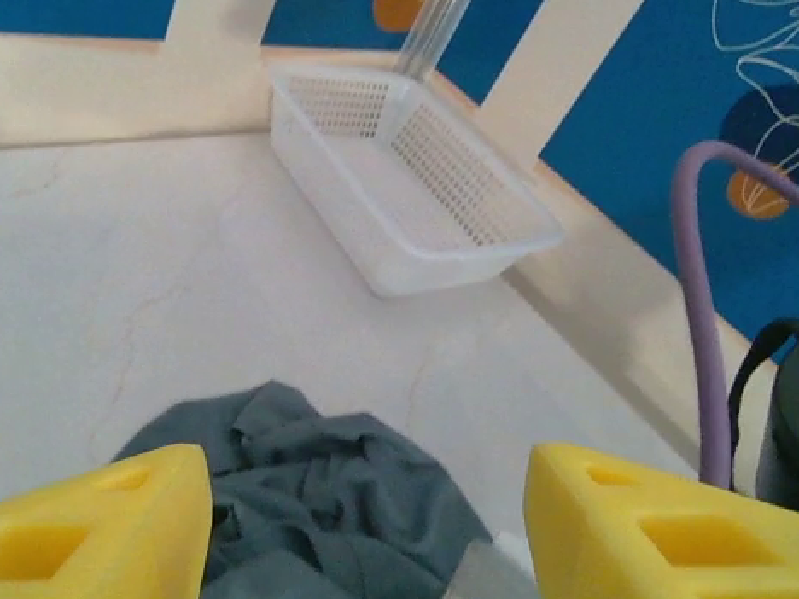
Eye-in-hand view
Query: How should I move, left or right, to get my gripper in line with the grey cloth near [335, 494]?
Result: left
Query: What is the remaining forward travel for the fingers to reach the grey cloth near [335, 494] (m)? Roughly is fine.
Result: 0.26 meters
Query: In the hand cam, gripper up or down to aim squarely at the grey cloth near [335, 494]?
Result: down
